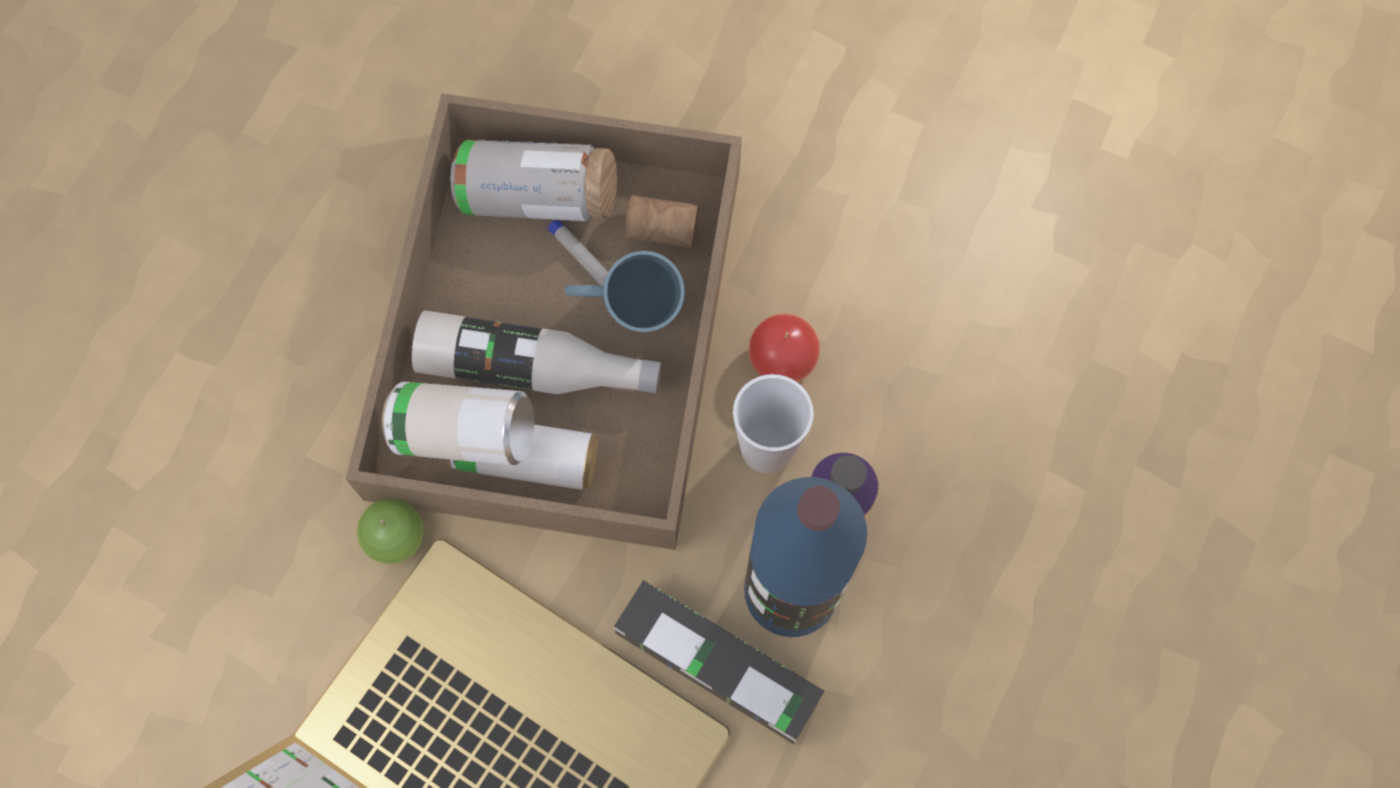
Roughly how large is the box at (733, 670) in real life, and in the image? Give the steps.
Real size ≈ 18.9 cm
Edges: (627, 605), (809, 717)
Size in the image = sqrt((809 - 627)^2 + (717 - 605)^2) = 214 px
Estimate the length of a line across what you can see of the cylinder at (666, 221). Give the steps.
Real size ≈ 6.8 cm
Edges: (627, 216), (696, 226)
Size in the image = sqrt((696 - 627)^2 + (226 - 216)^2) = 70 px
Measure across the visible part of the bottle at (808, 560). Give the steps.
Real size ≈ 8.1 cm
Edges: (753, 533), (848, 580)
Size in the image = sqrt((848 - 753)^2 + (580 - 533)^2) = 106 px
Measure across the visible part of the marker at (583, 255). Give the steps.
Real size ≈ 8.2 cm
Edges: (551, 222), (605, 279)
Size in the image = sqrt((605 - 551)^2 + (279 - 222)^2) = 79 px
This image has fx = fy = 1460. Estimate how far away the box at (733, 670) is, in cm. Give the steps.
Depth = focal length * real size / size in the image = 1460 * 18.9 / 214 = 128.9 cm
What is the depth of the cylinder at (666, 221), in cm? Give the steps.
Depth = focal length * real size / size in the image = 1460 * 6.8 / 70 = 141.8 cm
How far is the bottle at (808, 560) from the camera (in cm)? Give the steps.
Depth = focal length * real size / size in the image = 1460 * 8.1 / 106 = 111.6 cm
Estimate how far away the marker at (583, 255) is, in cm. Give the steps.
Depth = focal length * real size / size in the image = 1460 * 8.2 / 79 = 151.5 cm
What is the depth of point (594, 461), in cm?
137.4
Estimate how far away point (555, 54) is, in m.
1.540
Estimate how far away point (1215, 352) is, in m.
1.435
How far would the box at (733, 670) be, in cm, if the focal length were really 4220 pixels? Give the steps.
Depth = focal length * real size / size in the image = 4220 * 18.9 / 214 = 372.7 cm
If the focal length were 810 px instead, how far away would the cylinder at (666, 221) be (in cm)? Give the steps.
Depth = focal length * real size / size in the image = 810 * 6.8 / 70 = 78.7 cm
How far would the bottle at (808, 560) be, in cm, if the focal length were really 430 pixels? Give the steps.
Depth = focal length * real size / size in the image = 430 * 8.1 / 106 = 32.9 cm
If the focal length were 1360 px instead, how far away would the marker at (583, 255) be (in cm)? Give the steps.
Depth = focal length * real size / size in the image = 1360 * 8.2 / 79 = 141.2 cm
